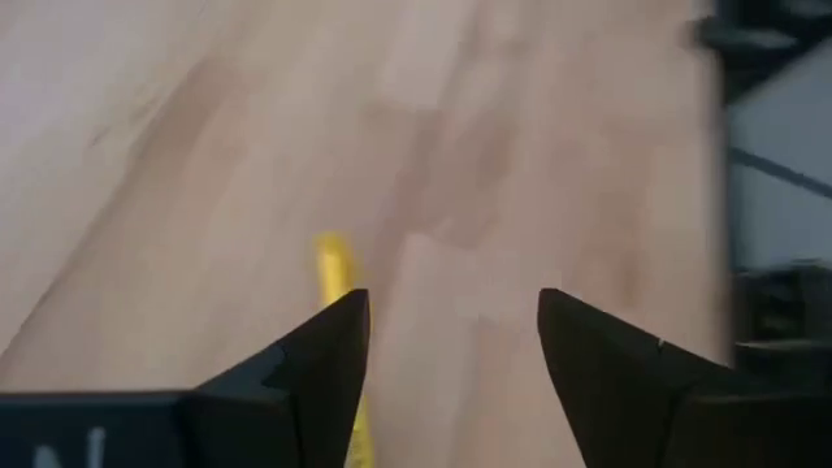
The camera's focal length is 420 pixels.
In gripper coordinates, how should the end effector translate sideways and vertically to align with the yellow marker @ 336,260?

Left 5.2 cm, down 2.7 cm

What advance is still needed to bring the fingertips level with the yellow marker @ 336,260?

9.7 cm

